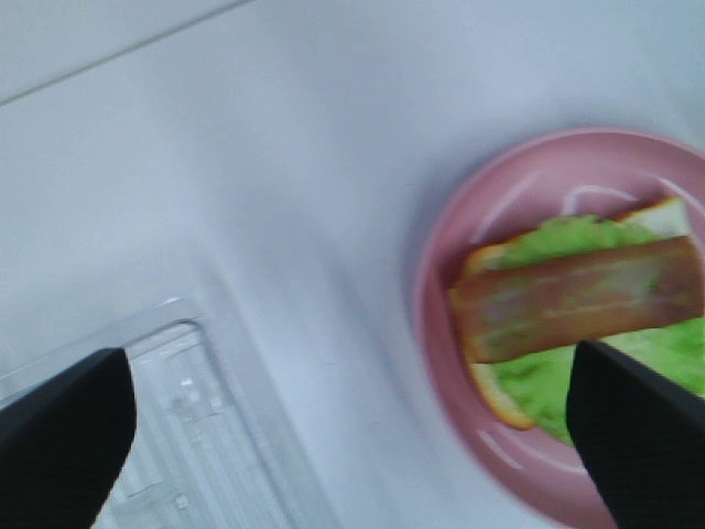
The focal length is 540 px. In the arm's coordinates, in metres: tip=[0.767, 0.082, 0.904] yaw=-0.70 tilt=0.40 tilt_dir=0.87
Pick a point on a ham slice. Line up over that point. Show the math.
Ham slice: at (512, 313)
Going straight down, the gripper lands at: (342, 308)
Error right in the picture ≈ 0.085 m
Error up in the picture ≈ 0.003 m
Picture right, in the arm's axes = (cos(yaw), sin(yaw)) = (cos(-0.70), sin(-0.70)) = (0.765, -0.644)
Picture up, in the arm's axes = (-sin(yaw), cos(yaw)) = (0.644, 0.765)
Move = error right · picture right + error up · picture up = 0.085 · (0.765, -0.644) + 0.003 · (0.644, 0.765) = (0.067, -0.052) m
New position = tip + move = (0.767, 0.082) + (0.067, -0.052) = (0.834, 0.030) m
Distance to move = √(0.067² + (-0.052)²) = 0.085 m
Lined up before the move (within 0.02 m)? 0.085 ≥ 0.02, so no
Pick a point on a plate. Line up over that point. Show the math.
Plate: at (606, 171)
Going straight down, the gripper lands at: (342, 308)
Error right in the picture ≈ 0.142 m
Error up in the picture ≈ 0.079 m
Picture right, in the arm's axes = (cos(yaw), sin(yaw)) = (cos(-0.70), sin(-0.70)) = (0.765, -0.644)
Picture up, in the arm's axes = (-sin(yaw), cos(yaw)) = (0.644, 0.765)
Move = error right · picture right + error up · picture up = 0.142 · (0.765, -0.644) + 0.079 · (0.644, 0.765) = (0.160, -0.031) m
New position = tip + move = (0.767, 0.082) + (0.160, -0.031) = (0.927, 0.051) m
Distance to move = √(0.160² + (-0.031)²) = 0.163 m
Lined up before the move (within 0.02 m)? 0.163 ≥ 0.02, so no
